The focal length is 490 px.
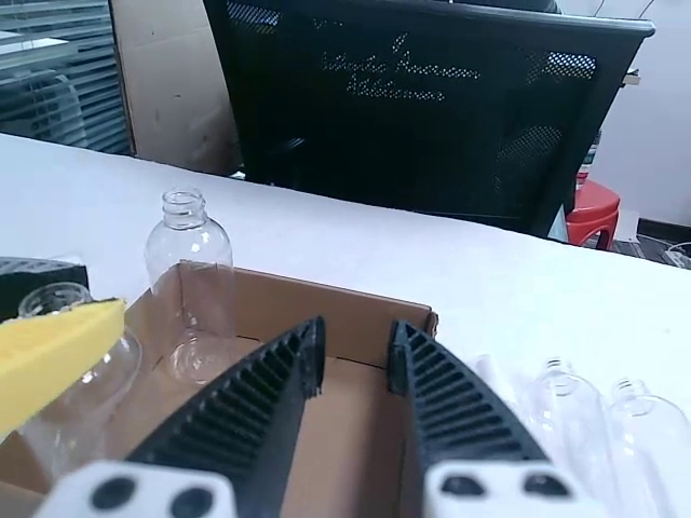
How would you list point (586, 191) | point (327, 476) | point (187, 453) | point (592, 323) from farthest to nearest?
point (586, 191), point (592, 323), point (327, 476), point (187, 453)

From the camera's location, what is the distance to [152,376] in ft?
0.992

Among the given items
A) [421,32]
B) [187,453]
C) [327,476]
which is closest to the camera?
[187,453]

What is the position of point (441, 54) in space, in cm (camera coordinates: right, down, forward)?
(10.4, -25.0, 59.4)

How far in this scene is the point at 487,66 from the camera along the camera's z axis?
59.6cm

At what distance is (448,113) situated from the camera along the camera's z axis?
0.643 m

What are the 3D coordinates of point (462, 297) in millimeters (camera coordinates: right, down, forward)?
(94, 33, 429)

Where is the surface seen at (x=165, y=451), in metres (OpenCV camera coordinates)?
(-0.033, 0.034, 0.086)

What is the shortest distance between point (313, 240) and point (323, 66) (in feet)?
0.885

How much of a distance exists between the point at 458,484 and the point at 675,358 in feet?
1.279

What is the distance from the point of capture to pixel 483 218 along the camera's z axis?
737 millimetres

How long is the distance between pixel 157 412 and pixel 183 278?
0.081 metres

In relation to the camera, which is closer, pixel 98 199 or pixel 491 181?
pixel 98 199

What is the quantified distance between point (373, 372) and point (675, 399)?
0.711ft

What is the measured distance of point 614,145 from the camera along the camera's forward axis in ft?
6.988

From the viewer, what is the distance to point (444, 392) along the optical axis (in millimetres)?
101

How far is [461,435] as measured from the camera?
8.9 cm

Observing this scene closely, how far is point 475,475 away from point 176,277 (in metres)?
0.229

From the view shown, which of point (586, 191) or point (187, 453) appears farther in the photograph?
point (586, 191)

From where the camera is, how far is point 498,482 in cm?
7.7

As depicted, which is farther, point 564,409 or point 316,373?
point 564,409

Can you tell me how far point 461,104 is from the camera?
634 mm
